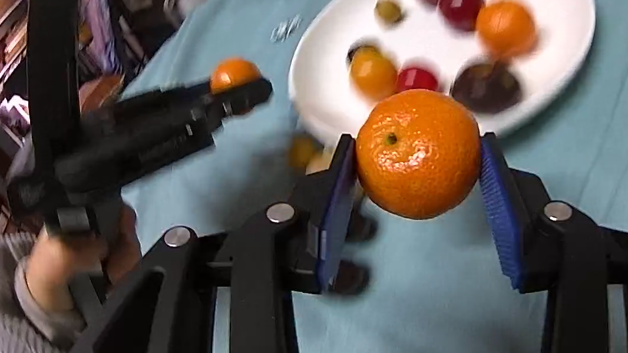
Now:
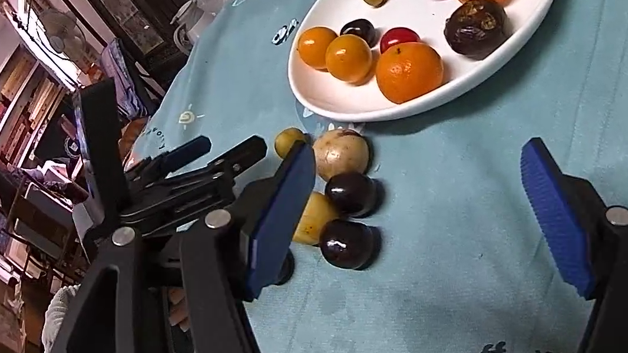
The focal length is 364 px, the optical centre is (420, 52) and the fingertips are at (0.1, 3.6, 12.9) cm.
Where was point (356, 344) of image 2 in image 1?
out of view
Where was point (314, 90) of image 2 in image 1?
[314, 99]
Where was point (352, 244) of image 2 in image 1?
[343, 275]
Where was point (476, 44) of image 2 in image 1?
[493, 97]
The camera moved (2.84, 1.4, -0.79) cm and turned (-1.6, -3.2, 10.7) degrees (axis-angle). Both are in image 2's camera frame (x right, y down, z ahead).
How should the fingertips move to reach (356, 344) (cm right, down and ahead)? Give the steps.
In image 1: out of view, so can't triangulate
Depth by eye ≈ 14.5 cm
Right of the camera ≈ -3.4 cm
Down from the camera ≈ 15.6 cm
Offset = (right, down, depth) − fingertips = (-3.4, 15.6, 14.5) − (0.1, 3.6, 12.9) = (-3.5, 12.0, 1.6) cm
Between the fingers? no
